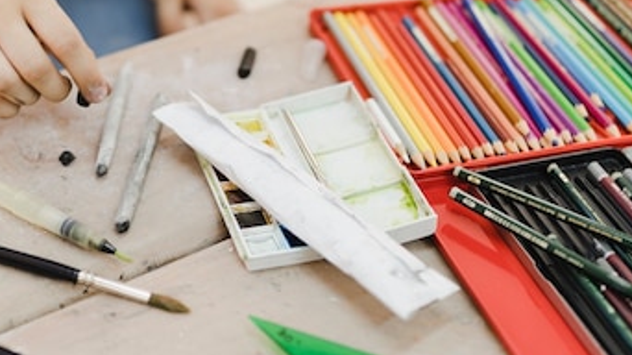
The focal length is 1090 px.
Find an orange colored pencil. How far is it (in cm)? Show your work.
Location: (403, 89)
Edge pixels: (353, 12), (449, 161)
Apparent size = √((449 - 353)² + (161 - 12)²) = 177 px
Actual size ≈ 10.1 cm
Depth = focal length · actual size / apparent size = 1090 · 10.1 / 177 = 62.2 cm
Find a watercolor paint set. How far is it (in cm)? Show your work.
Location: (333, 163)
Edge pixels: (211, 189), (400, 163)
Apparent size = √((400 - 211)² + (189 - 163)²) = 191 px
Actual size ≈ 10.2 cm
Depth = focal length · actual size / apparent size = 1090 · 10.2 / 191 = 58.2 cm
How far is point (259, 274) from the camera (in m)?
0.548
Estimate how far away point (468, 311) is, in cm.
53.0
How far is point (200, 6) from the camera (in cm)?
89.6
